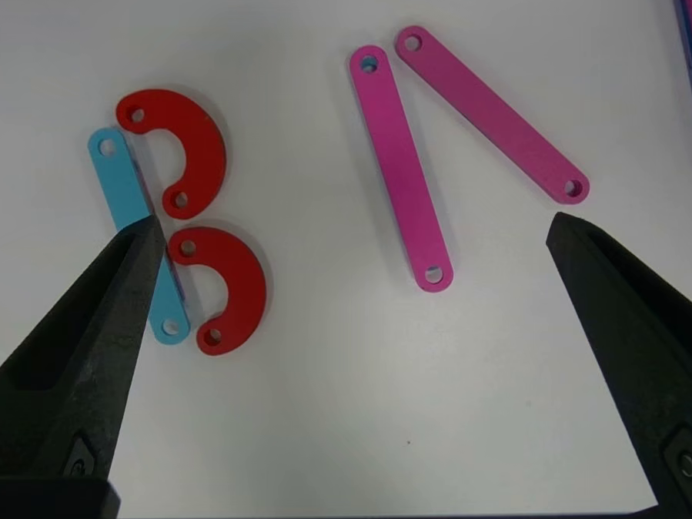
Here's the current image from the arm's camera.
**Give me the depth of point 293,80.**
~26.4 centimeters

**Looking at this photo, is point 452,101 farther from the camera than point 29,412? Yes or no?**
yes

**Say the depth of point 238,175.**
~26.9 centimeters

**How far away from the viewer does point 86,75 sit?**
~26.4 centimeters

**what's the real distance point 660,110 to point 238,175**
~22.7 centimeters

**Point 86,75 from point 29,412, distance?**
~25.0 centimeters

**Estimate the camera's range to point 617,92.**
~26.5 centimeters

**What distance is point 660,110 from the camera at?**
~26.6 centimeters

